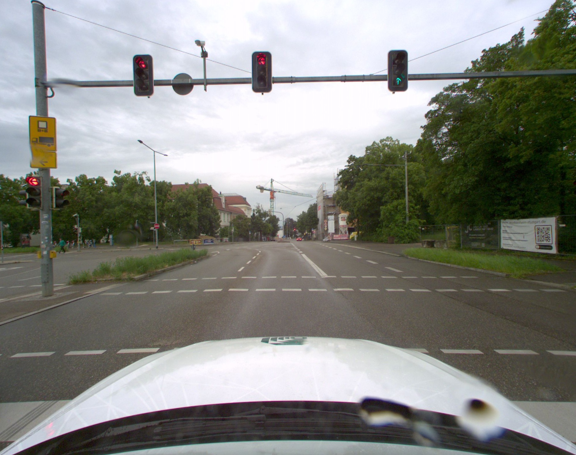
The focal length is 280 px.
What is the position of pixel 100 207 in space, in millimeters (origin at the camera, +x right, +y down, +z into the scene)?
(-40785, -4148, 59901)

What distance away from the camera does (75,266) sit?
1617 centimetres

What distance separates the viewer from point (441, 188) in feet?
68.3

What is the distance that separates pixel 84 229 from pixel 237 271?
4811cm

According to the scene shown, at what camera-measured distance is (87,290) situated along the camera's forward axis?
8.04 metres

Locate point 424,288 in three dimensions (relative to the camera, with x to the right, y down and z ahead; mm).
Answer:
(3705, 1642, 7740)

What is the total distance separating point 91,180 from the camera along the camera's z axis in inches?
1928

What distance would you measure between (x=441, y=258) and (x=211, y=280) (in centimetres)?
1119

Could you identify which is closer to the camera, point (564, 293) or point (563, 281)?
point (564, 293)

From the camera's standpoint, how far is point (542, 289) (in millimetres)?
7657

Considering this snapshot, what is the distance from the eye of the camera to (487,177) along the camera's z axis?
1763 cm

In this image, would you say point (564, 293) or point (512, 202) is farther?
point (512, 202)

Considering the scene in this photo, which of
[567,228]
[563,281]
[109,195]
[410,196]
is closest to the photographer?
[563,281]

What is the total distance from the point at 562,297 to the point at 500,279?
2554 millimetres

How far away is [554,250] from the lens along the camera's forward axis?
13.9 meters

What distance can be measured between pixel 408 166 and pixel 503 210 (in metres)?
23.1

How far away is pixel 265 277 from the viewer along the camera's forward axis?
373 inches

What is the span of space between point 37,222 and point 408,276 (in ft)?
208

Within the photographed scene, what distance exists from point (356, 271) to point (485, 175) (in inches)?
473

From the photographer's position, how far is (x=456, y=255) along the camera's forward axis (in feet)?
43.8

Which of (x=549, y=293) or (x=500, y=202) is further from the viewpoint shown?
(x=500, y=202)

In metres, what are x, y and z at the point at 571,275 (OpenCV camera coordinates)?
(8.93, 1.52, 9.09)

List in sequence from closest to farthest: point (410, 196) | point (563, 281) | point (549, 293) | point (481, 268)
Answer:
point (549, 293), point (563, 281), point (481, 268), point (410, 196)
